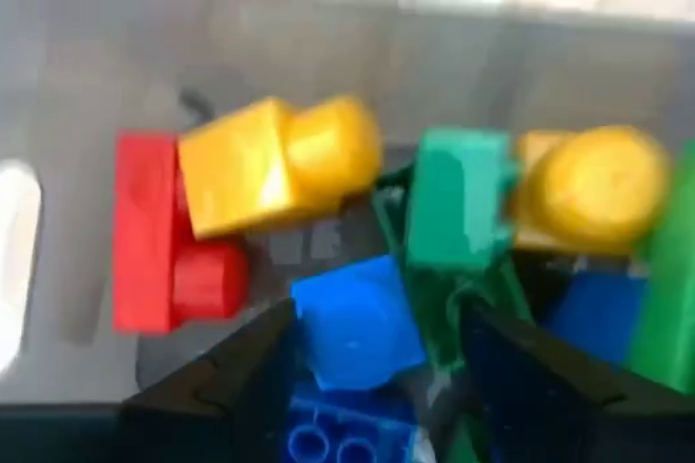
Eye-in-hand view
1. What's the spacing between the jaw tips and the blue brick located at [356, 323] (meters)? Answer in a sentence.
Right now, the blue brick located at [356, 323] is 0.008 m from the gripper tips.
